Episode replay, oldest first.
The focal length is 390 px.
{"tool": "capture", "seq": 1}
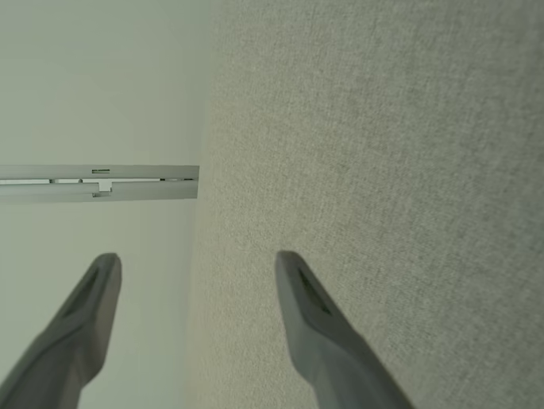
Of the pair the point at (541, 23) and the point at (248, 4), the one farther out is the point at (248, 4).
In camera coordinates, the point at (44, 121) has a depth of 0.665 m.
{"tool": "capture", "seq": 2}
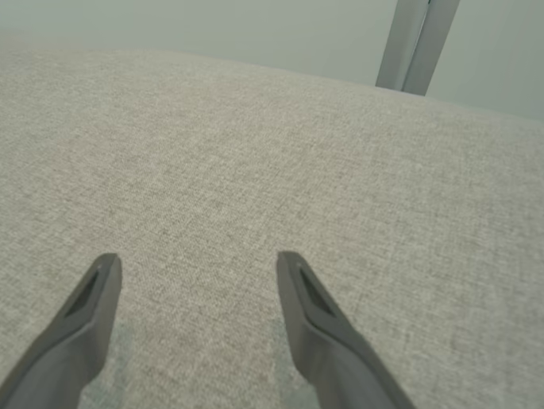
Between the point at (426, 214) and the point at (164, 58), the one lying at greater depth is the point at (164, 58).
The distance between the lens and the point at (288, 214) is 0.160 m.
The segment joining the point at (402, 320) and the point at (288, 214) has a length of 0.057 m.
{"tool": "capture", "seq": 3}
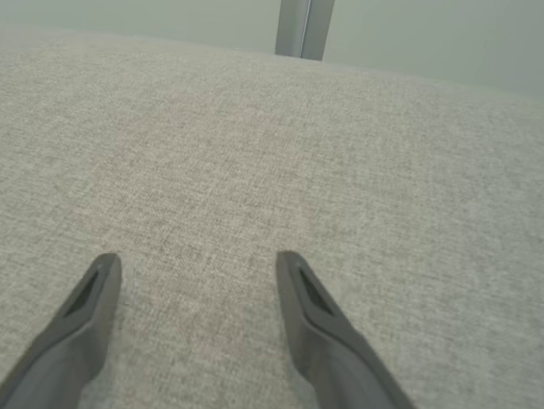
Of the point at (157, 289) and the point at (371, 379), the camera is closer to the point at (371, 379).
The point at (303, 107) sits 0.206 m from the camera.
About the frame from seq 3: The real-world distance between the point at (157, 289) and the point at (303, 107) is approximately 0.132 m.
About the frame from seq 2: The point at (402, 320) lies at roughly 0.126 m from the camera.
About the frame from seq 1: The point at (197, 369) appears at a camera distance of 0.459 m.
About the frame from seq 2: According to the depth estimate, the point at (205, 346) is 0.109 m from the camera.
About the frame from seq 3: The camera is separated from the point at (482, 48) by 0.566 m.
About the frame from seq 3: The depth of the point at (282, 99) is 0.210 m.
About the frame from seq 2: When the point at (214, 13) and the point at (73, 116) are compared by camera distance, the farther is the point at (214, 13).
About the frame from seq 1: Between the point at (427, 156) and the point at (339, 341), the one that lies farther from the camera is the point at (427, 156).
